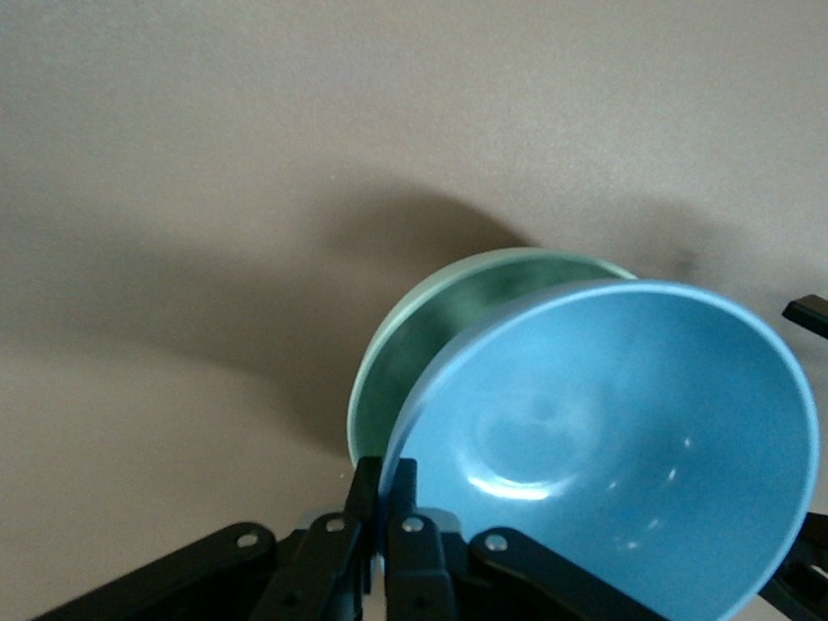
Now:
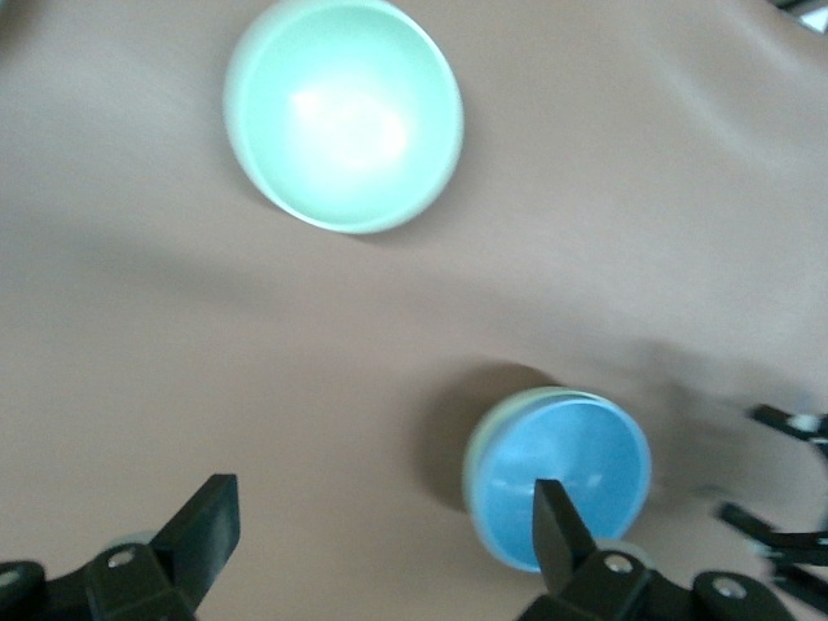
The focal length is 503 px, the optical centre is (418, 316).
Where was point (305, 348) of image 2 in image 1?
[36, 152]
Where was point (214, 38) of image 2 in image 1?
out of view
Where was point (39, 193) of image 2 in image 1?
out of view
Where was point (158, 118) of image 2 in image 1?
out of view
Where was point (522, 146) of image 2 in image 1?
out of view
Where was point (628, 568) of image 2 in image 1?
on the gripper
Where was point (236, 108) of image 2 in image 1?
out of view
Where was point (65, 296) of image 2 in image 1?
out of view
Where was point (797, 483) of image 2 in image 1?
out of view
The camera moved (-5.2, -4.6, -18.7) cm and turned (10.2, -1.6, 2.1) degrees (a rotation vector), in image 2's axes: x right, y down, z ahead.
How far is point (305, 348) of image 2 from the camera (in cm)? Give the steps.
Same point in image 1: (36, 152)
Lens distortion: small
Corrected for the turn = (36, 152) rotated by (-10.2, 1.6, -2.1) degrees = (68, 262)
Disparity in x = 68 - 305 = -237 px
Pixels from centre = 68 - 418 = -350 px
Depth = (focal length * move right - pixels from centre * move ahead) / disparity = (503 * (-5.2) - (-350) * (-18.7)) / (-237) = (-2615.6 - 6545) / (-237) = -9160.6 / (-237) = 38.7 cm
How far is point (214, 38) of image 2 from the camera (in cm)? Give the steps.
Same point in image 1: out of view, so can't triangulate
Estimated depth ≈ 33.0 cm
